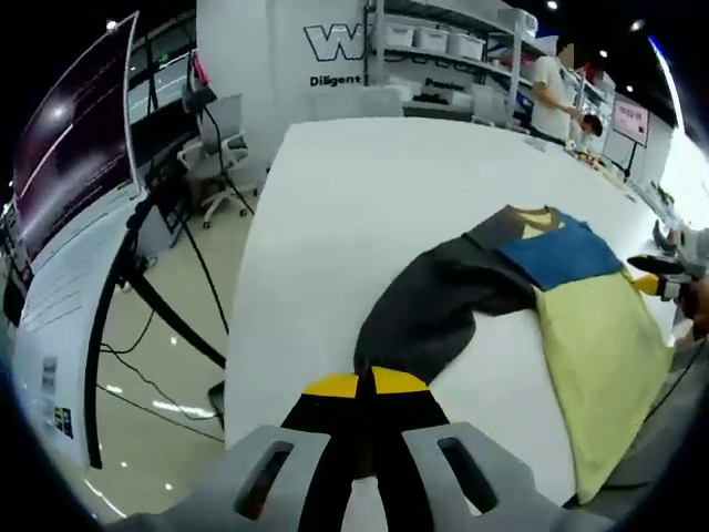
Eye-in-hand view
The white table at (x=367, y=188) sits thirty-eight centimetres from the camera.
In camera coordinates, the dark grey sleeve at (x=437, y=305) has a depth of twenty-one centimetres.
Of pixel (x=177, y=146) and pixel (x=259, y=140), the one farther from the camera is pixel (x=259, y=140).
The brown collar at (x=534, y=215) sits thirty-three centimetres from the camera.
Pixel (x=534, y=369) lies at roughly sixteen centimetres from the camera.
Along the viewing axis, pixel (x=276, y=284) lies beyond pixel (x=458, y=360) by seven centimetres.
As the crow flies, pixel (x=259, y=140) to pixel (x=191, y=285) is one hundred sixty-six centimetres.
